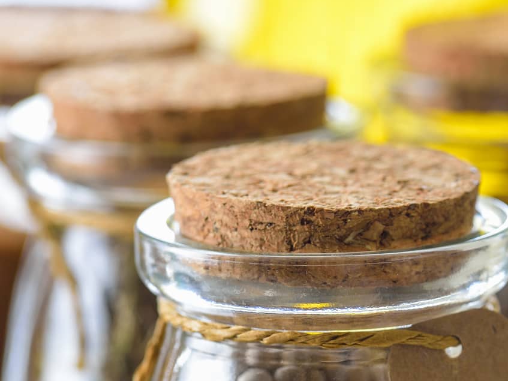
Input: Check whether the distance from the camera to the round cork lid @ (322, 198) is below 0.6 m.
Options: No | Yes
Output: Yes
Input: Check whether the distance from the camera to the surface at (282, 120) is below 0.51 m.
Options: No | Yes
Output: Yes
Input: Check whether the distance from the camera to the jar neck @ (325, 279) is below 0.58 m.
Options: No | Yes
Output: Yes
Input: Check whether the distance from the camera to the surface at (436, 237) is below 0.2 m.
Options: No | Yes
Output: No
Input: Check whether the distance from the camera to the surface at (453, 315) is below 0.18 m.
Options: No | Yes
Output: No
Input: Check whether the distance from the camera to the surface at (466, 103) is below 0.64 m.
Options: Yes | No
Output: Yes
